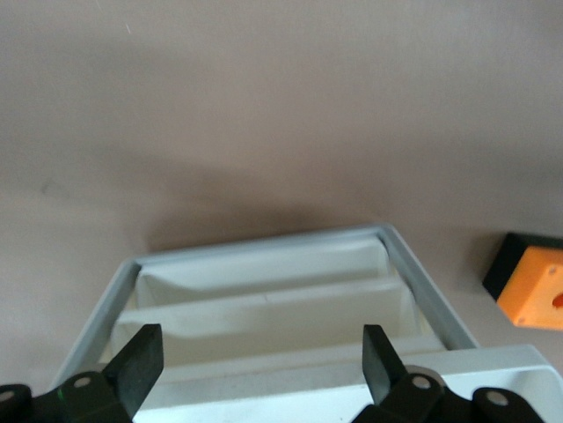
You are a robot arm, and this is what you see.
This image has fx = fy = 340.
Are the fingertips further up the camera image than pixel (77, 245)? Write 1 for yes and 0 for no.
0
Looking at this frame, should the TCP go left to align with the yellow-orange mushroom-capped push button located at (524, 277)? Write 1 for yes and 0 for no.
0
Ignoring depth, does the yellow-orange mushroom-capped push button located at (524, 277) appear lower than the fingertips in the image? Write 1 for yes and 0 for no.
0
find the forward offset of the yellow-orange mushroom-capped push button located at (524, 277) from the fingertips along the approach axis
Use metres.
0.178 metres
